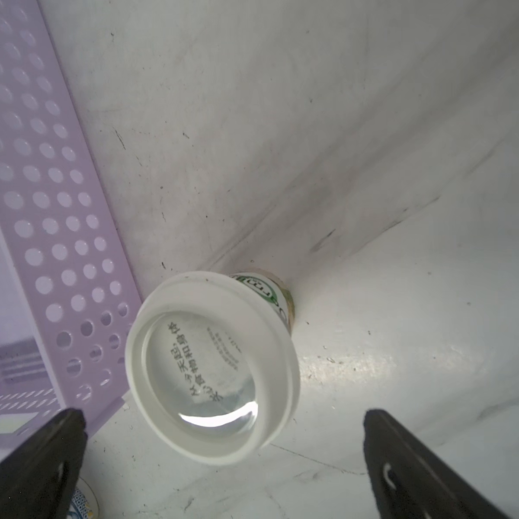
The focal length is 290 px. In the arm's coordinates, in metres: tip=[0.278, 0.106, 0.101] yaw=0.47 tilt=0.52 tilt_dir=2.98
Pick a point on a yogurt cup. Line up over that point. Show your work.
Yogurt cup: pixel (211, 366)
Where the gripper would land: (245, 392)
Offset right in the picture ≈ -0.014 m
Offset up in the picture ≈ 0.007 m
Picture right, in the arm's axes = (cos(yaw), sin(yaw)) = (cos(0.47), sin(0.47)) = (0.892, 0.453)
Picture up, in the arm's axes = (-sin(yaw), cos(yaw)) = (-0.453, 0.892)
Move = offset right × picture right + offset up × picture up = -0.014 × (0.892, 0.453) + 0.007 × (-0.453, 0.892) = (-0.016, 0.000) m
Goal = tip + move = (0.278, 0.106) + (-0.016, 0.000) = (0.262, 0.106) m
Distance to move = √((-0.016)² + 0.000²) = 0.016 m
Already lined up (within 0.02 m)? 0.016 < 0.02, so yes
